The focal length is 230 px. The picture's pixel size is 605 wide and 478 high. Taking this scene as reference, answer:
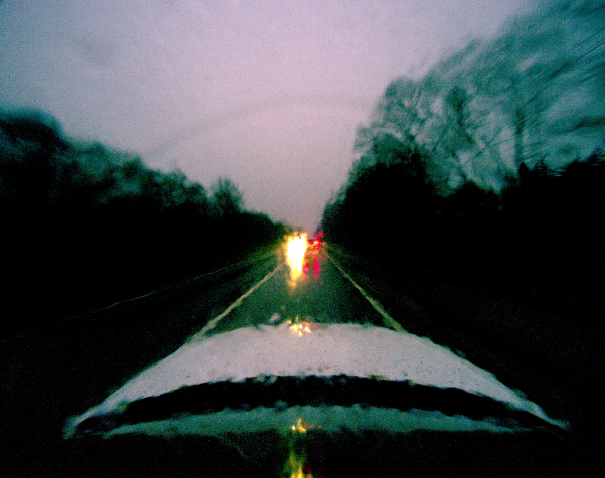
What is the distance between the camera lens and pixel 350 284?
25.0ft

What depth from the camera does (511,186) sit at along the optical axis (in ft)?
64.6

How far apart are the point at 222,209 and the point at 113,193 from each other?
51.9 ft

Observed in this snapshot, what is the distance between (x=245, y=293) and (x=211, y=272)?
20.4 ft

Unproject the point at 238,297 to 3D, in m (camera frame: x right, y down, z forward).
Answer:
(-1.86, 1.61, 6.19)

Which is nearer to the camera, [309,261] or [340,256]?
[340,256]

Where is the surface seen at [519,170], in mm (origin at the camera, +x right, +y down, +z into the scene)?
(19986, -6195, 21248)

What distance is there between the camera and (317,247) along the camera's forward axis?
2161 centimetres

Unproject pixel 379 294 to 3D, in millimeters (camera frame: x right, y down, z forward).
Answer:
(2086, 1618, 6506)

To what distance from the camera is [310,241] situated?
21657 mm

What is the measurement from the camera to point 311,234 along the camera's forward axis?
21772 mm

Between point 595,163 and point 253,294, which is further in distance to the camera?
point 595,163

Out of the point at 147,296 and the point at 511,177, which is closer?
the point at 147,296

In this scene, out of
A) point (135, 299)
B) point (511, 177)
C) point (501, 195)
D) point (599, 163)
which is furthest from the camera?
point (511, 177)

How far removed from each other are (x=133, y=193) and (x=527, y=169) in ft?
115

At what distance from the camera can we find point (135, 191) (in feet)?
61.2

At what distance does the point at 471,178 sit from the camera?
22.6 m

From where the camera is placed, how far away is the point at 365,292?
640cm

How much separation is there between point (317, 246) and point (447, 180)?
46.7ft

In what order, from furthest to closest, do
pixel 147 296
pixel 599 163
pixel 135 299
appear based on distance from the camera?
pixel 599 163, pixel 147 296, pixel 135 299

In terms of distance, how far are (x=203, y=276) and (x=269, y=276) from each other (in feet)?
10.8

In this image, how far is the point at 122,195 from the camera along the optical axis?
1951cm

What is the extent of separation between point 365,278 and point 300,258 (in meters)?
13.0
